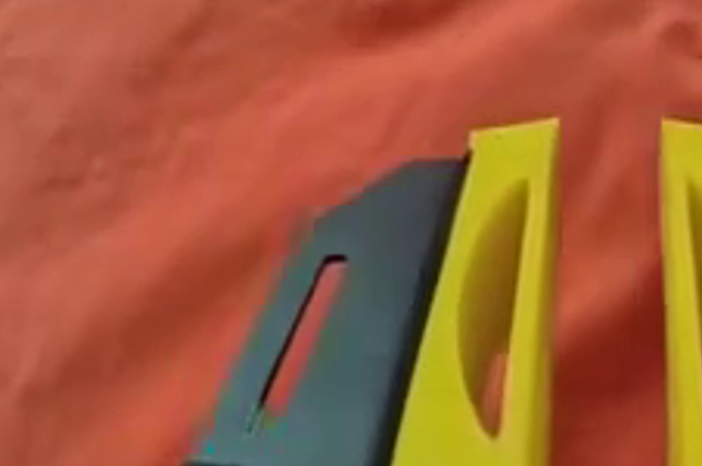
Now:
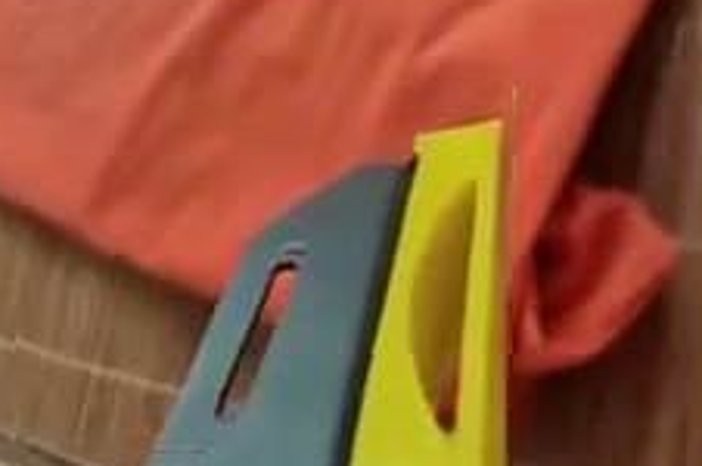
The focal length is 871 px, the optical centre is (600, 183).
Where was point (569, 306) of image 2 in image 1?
out of view
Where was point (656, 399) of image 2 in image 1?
out of view
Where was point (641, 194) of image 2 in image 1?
out of view
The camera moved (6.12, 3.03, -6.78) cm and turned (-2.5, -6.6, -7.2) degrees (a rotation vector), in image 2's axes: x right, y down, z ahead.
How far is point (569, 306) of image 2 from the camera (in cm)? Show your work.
In image 1: out of view, so can't triangulate
Depth ≈ 23.8 cm
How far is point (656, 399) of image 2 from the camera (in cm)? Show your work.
In image 1: out of view, so can't triangulate
Depth ≈ 23.4 cm
